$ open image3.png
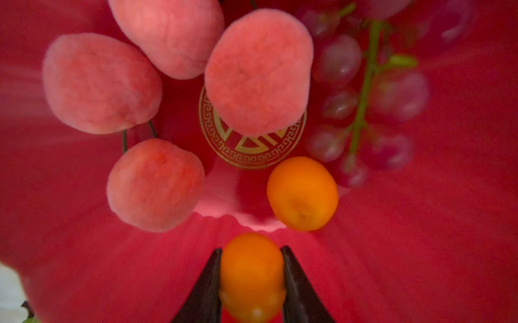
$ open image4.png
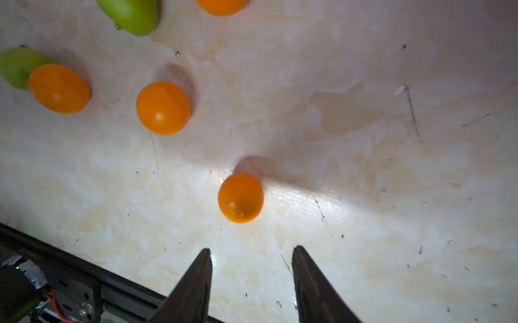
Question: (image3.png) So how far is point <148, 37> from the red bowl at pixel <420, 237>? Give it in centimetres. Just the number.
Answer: 13

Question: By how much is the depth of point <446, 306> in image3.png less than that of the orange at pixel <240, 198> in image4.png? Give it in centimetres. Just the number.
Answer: 5

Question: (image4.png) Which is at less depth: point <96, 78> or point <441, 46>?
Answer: point <441, 46>

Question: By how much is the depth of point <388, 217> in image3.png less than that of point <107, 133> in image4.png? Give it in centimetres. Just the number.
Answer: 7

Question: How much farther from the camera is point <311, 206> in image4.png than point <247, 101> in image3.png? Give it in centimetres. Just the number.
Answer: 7

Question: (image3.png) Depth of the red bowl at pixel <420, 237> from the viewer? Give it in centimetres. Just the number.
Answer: 8

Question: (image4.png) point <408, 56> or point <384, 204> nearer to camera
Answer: point <408, 56>

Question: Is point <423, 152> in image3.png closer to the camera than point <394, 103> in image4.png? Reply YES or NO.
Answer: YES

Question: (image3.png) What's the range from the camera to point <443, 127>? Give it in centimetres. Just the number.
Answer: 7

